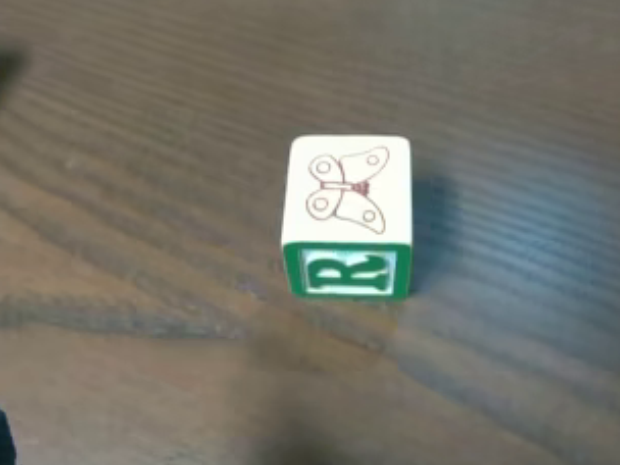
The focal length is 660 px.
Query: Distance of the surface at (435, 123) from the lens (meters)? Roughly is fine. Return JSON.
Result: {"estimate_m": 0.20}
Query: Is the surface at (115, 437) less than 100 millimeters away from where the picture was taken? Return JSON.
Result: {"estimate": false}
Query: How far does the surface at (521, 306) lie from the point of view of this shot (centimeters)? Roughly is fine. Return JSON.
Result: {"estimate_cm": 17}
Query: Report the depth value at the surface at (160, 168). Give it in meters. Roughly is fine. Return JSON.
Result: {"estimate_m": 0.20}
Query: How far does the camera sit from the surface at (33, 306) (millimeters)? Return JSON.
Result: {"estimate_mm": 180}
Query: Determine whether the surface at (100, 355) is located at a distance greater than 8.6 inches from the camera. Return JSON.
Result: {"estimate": false}
